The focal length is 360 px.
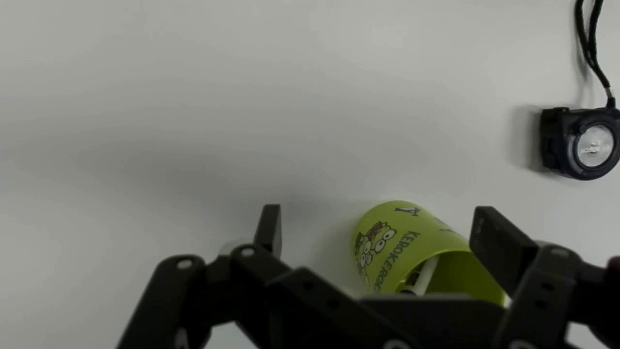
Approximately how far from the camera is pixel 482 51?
291 millimetres

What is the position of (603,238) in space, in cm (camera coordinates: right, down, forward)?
(29.6, 6.3, 36.1)

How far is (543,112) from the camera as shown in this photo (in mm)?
305

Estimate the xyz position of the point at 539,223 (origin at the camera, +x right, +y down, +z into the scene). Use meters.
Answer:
(0.221, 0.045, 0.345)

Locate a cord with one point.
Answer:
(592,48)

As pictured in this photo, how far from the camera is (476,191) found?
0.325 metres

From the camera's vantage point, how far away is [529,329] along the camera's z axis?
74 millimetres

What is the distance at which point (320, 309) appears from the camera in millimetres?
83

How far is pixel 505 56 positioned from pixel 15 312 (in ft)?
1.484

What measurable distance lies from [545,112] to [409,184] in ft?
0.425

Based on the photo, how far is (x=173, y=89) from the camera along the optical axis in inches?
10.34

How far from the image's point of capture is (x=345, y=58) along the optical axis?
0.905 feet

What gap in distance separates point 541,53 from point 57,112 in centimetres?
38.2

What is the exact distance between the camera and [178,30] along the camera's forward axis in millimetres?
253

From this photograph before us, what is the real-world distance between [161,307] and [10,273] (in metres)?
0.277

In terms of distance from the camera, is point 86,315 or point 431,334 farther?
point 86,315

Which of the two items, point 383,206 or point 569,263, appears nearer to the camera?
point 569,263

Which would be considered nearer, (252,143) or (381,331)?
(381,331)
